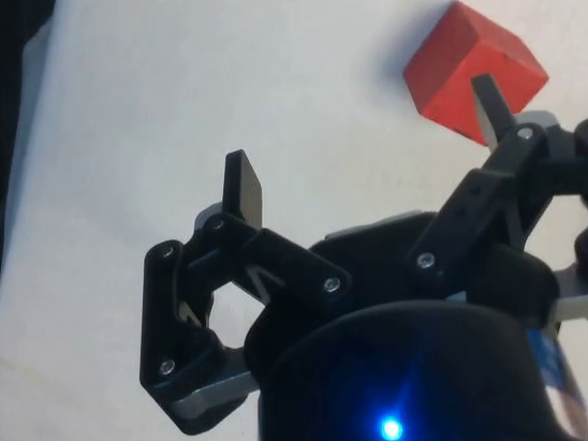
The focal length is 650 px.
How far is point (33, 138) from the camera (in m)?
0.404
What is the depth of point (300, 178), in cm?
43.6
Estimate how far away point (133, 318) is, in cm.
51.3
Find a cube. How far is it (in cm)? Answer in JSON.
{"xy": [467, 58], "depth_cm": 33.1}
